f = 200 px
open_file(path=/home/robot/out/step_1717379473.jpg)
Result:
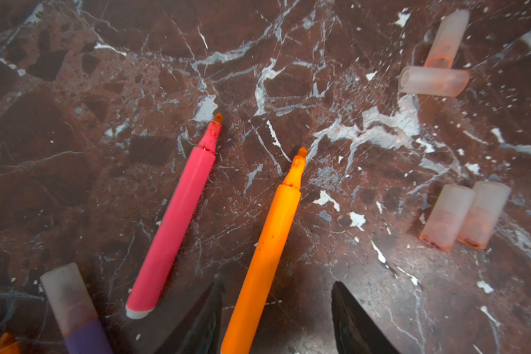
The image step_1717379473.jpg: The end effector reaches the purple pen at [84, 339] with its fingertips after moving 10.9 cm left, 4.0 cm down and 0.4 cm forward.
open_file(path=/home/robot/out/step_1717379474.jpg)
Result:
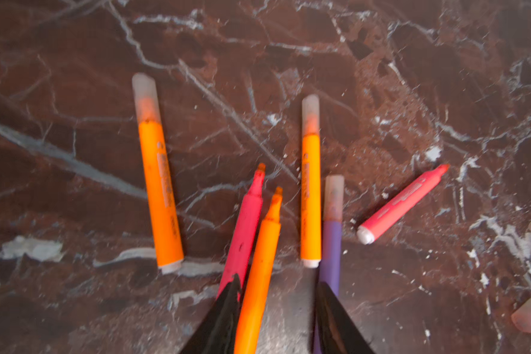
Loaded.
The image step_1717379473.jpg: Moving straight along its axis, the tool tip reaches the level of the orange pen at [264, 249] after 2.6 cm.
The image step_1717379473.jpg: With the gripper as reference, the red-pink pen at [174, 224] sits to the left.
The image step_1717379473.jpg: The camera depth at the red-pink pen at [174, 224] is 12.0 cm.
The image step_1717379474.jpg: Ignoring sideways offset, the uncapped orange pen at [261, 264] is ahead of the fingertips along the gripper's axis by 4.1 cm.
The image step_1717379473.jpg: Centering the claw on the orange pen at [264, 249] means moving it 0.6 cm left and 0.2 cm up.
